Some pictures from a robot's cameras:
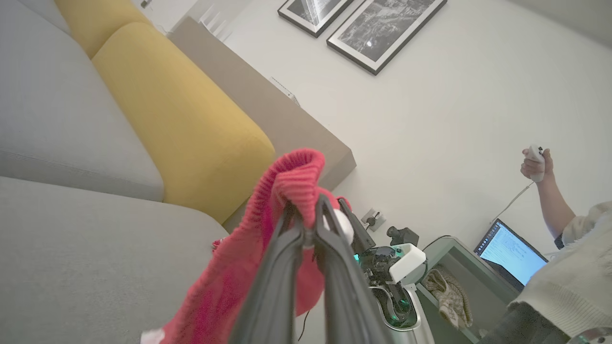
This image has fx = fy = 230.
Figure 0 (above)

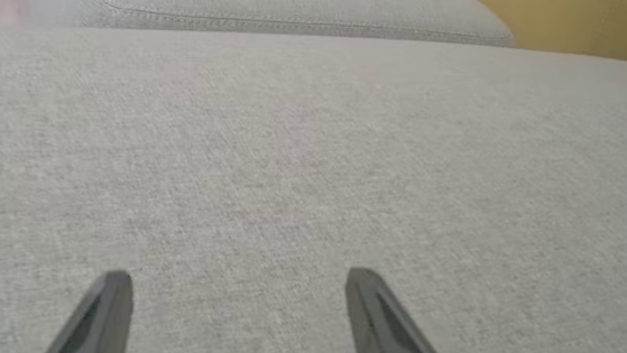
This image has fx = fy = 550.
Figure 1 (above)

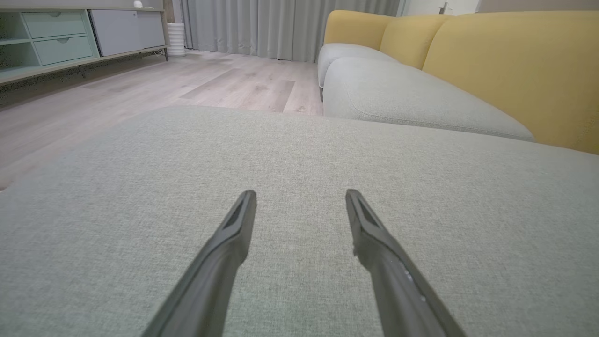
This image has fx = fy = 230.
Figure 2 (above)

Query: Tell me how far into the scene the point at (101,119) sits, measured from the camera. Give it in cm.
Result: 117.8 centimeters
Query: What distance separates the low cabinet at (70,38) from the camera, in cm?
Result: 143.3 centimeters
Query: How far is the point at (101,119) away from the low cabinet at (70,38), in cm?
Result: 82.9 centimeters
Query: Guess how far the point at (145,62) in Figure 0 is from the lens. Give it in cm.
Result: 93.1 centimeters
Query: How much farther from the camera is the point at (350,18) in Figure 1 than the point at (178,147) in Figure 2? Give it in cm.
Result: 33.5 centimeters
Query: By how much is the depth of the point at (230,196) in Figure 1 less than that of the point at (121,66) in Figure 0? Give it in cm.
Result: 76.7 centimeters
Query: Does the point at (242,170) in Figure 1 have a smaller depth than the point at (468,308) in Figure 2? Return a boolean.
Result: False
